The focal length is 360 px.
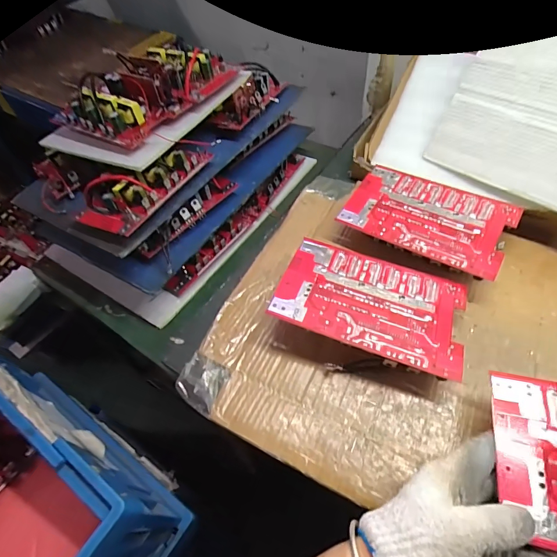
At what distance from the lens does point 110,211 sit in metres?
0.505

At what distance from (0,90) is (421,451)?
1104mm

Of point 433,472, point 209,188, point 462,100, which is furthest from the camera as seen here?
point 209,188

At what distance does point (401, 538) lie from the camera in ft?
0.834

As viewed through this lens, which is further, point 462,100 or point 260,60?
point 260,60

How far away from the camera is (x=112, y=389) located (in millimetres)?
1389

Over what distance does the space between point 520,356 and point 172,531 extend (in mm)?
478

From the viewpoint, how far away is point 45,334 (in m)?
1.177

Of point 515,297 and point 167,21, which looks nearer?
point 515,297

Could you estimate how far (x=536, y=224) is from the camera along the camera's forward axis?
50.4 cm

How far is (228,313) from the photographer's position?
17.42 inches

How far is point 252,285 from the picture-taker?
46.8 centimetres

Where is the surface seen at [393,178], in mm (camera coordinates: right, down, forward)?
(162, -141, 509)

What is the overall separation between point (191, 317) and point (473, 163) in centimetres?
47.1

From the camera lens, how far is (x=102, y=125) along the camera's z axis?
1.660 ft

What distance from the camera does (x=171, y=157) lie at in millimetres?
537

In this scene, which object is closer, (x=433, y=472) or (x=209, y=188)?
(x=433, y=472)

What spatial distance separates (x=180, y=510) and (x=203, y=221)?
16.31 inches

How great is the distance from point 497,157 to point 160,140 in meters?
0.446

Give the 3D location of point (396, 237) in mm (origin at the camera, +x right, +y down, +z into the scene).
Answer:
(146, -51, 450)

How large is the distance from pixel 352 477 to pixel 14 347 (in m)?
1.124

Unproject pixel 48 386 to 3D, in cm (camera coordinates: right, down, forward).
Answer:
(-38.3, 18.0, 60.4)

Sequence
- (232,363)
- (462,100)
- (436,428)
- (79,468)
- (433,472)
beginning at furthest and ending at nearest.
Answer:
(462,100), (232,363), (436,428), (79,468), (433,472)
